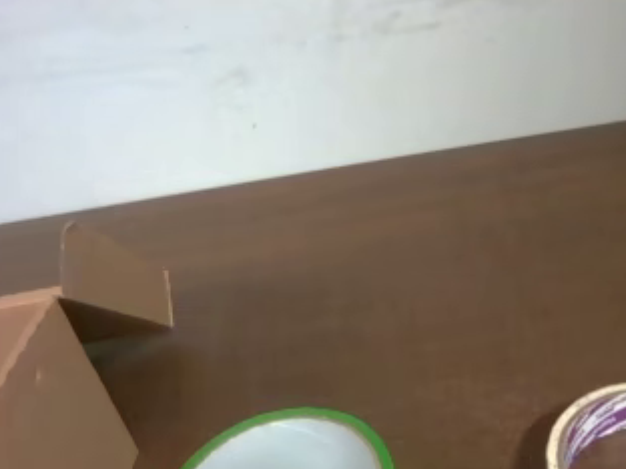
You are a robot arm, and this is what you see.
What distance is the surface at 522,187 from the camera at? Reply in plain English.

The depth is 511 mm.

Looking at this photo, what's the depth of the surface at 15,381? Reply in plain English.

Estimated at 263 mm.

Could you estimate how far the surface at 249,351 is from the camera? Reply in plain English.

404 mm, roughly.

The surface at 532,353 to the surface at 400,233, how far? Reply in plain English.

Approximately 169 mm.

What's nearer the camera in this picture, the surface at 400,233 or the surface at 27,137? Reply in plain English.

That's the surface at 400,233.

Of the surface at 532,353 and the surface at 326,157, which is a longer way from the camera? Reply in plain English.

My answer is the surface at 326,157.

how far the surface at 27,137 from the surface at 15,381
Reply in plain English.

My estimate is 411 mm.

